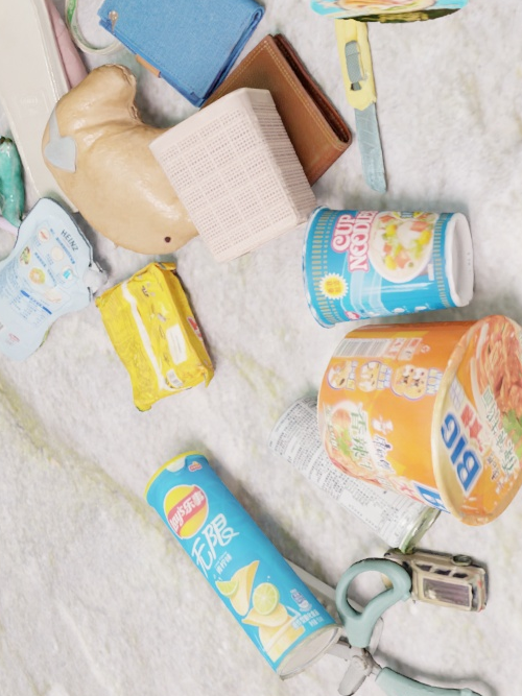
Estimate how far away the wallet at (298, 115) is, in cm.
80.9
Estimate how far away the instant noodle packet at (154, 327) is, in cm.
91.9
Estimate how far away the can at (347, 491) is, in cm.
80.2
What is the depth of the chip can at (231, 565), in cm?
86.2
